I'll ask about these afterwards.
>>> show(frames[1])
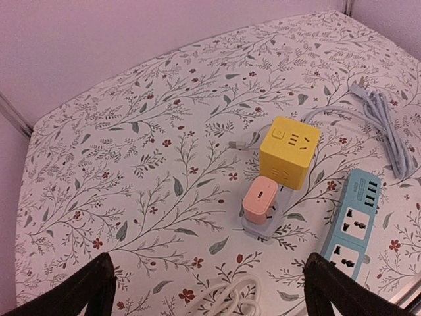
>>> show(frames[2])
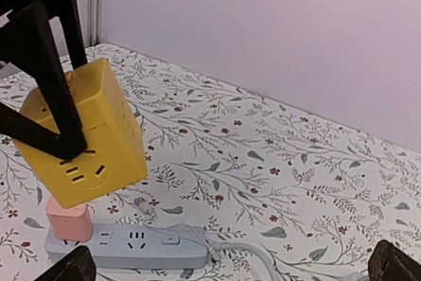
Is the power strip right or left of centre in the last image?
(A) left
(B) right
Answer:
(A)
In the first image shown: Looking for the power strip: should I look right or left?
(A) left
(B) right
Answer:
(B)
